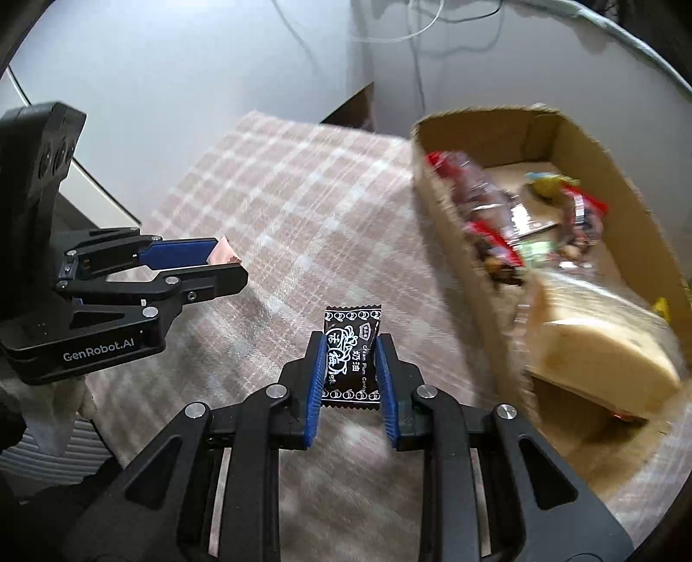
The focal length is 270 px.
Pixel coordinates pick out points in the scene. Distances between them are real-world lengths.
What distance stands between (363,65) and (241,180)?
49.8 centimetres

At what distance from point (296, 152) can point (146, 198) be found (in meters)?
0.229

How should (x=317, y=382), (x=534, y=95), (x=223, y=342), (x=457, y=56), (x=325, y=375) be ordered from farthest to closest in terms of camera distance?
(x=457, y=56) > (x=534, y=95) > (x=223, y=342) > (x=325, y=375) > (x=317, y=382)

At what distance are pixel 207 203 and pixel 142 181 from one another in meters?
0.134

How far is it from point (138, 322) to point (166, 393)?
132mm

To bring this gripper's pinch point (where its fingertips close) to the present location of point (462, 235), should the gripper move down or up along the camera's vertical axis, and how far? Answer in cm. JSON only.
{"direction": "up", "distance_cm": 5.4}

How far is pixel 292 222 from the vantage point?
8.68 inches

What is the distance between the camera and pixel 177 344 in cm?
18.8

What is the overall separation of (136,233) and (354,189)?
18.8cm

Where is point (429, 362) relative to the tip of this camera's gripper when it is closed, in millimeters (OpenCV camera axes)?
(50, 18, 24)

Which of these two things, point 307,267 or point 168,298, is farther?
point 307,267

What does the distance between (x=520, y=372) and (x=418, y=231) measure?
0.429ft

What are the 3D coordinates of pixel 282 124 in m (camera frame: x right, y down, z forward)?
(-0.084, -0.192, 0.298)

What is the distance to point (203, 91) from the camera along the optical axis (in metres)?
0.272

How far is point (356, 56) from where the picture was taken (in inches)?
18.45

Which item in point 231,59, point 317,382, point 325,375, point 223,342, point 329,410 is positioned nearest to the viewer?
point 317,382

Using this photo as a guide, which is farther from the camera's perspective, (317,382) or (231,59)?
(231,59)

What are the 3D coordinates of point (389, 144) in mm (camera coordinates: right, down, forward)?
(42, -128, 242)

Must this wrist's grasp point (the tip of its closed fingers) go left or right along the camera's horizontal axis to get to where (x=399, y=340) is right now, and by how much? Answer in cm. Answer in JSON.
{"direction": "right", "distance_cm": 3.2}

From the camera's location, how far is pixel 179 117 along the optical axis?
10.48 inches

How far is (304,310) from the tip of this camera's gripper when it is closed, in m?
0.064

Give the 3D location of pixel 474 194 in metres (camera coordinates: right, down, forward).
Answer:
(0.068, -0.042, 0.126)

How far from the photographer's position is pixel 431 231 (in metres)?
0.192

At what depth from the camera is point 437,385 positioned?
145mm

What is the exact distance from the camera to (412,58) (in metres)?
0.449

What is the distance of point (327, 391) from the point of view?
11.3 centimetres

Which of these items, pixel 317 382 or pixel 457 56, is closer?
pixel 317 382
